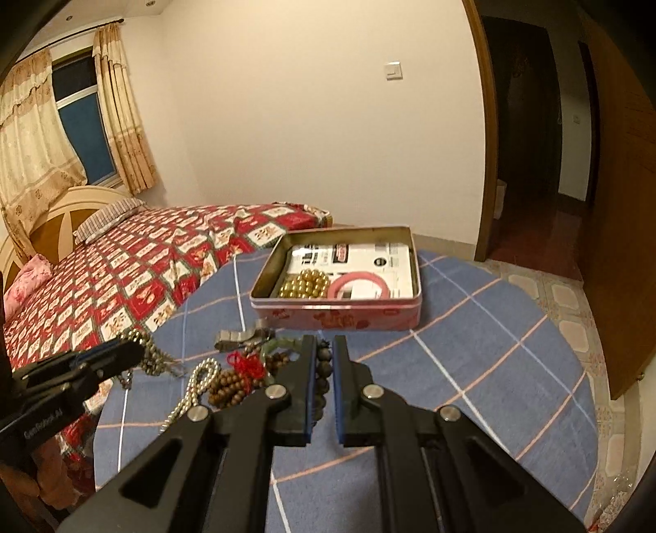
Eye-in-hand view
(1) Ranking the surface at (125, 198) and the surface at (337, 282) by distance from the camera, which comes out farther?
Solution: The surface at (125, 198)
(2) i need the depth for the surface at (462, 234)
Solution: 1.24 m
(3) Of the surface at (127, 204) and the surface at (461, 195), which lies nearer to the camera?
Solution: The surface at (461, 195)
(4) In this picture, how far from the camera is the surface at (145, 129)?
Solution: 1.55 m
(5) Tell me how far into the scene the surface at (221, 99) sits, measured from the camera.
Solution: 1.44 m
(6) Can you measure the surface at (125, 198) to the surface at (221, 99)?
Solution: 1.06 m
